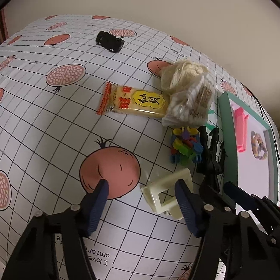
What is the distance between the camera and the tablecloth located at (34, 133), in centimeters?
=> About 12.8 centimeters.
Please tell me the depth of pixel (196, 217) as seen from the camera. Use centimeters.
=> About 6.4 centimeters.
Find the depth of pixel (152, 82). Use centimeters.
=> About 20.0 centimeters.
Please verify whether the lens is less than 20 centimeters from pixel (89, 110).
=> Yes.
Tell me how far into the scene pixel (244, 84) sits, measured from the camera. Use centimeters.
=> About 32.5 centimeters.
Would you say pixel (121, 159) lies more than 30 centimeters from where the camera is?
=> No.
